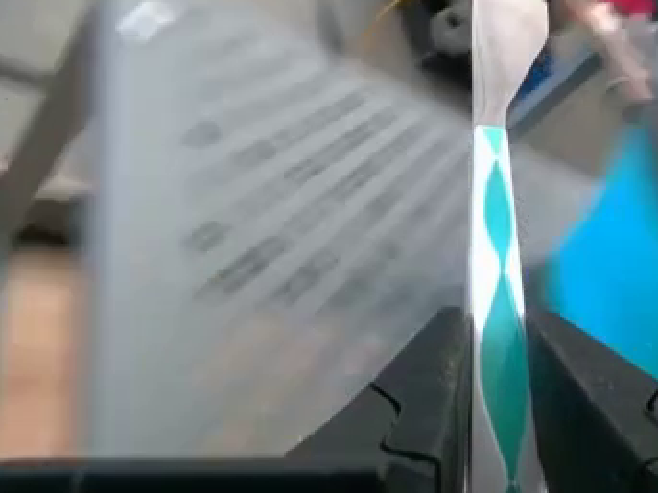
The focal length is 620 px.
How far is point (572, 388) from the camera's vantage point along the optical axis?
7.4 centimetres

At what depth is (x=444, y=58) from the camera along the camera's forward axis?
9.275ft

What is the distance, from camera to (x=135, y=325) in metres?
0.121

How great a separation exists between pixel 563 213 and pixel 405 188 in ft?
0.329

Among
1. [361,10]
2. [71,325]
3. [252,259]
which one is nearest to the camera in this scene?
[252,259]

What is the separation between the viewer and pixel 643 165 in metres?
0.177

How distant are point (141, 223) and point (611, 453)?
102 mm

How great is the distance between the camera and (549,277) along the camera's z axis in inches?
8.54

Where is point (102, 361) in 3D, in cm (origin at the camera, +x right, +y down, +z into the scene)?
(-3.8, 2.0, 11.5)

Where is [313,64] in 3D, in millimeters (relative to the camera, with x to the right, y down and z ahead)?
(-4, -61, 212)

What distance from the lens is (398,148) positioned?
213 mm

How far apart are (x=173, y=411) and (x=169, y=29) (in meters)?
0.108

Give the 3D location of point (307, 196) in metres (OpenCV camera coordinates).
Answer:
(-0.005, -0.013, 0.170)

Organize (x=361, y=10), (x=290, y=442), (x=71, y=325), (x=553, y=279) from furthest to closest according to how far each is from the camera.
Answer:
1. (x=361, y=10)
2. (x=71, y=325)
3. (x=553, y=279)
4. (x=290, y=442)

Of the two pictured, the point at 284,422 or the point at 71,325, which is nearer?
the point at 284,422

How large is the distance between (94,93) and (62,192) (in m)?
0.142

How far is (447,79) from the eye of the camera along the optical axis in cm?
291.8

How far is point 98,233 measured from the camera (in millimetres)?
131

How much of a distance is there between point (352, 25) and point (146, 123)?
2.655 meters

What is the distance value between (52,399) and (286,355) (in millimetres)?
162

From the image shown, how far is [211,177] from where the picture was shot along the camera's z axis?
0.154 meters

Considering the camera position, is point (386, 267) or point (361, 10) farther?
point (361, 10)

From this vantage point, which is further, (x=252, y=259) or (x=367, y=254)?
(x=367, y=254)
